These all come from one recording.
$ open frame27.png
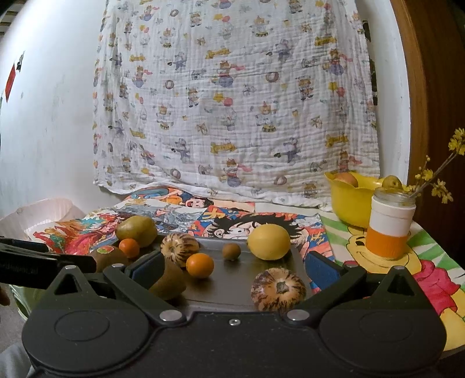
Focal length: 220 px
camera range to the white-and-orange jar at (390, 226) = 276 millimetres.
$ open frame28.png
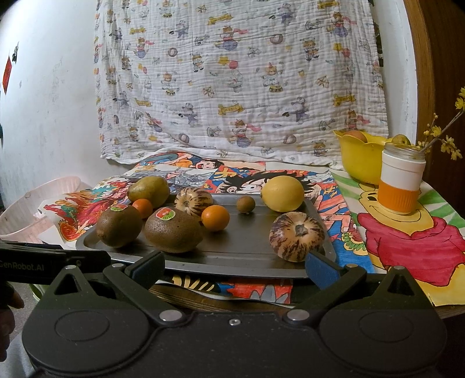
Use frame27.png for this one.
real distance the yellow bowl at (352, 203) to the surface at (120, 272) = 426 millimetres.
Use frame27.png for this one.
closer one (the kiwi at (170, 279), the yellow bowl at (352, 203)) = The kiwi.
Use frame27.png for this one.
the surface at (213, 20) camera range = 499 millimetres.
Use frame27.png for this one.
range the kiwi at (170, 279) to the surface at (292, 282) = 122 millimetres.
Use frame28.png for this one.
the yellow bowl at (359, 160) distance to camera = 388 millimetres.
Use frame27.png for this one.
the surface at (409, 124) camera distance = 418 millimetres.
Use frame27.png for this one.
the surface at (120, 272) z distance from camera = 78 millimetres.
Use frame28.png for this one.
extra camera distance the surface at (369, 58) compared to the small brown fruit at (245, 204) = 85 millimetres.
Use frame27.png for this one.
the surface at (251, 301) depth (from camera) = 227 millimetres.
